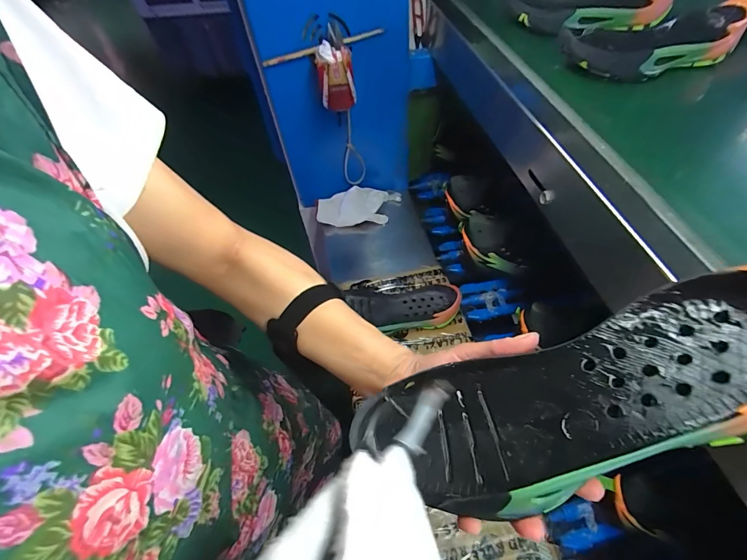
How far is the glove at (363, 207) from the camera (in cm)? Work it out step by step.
Opposite edges: (316, 208), (399, 202)
Actual span ~ 20.6 cm
Span in the image = sqrt((399 - 316)**2 + (208 - 202)**2) = 83 px
Focal length ~ 370 px
Depth = focal length * actual span / span in the image = 370 * 20.6 / 83 = 91.8 cm
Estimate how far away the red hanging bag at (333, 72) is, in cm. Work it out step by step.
Opposite edges: (325, 40), (334, 113)
Actual span ~ 13.7 cm
Span in the image = sqrt((334 - 325)**2 + (113 - 40)**2) = 74 px
Depth = focal length * actual span / span in the image = 370 * 13.7 / 74 = 68.5 cm
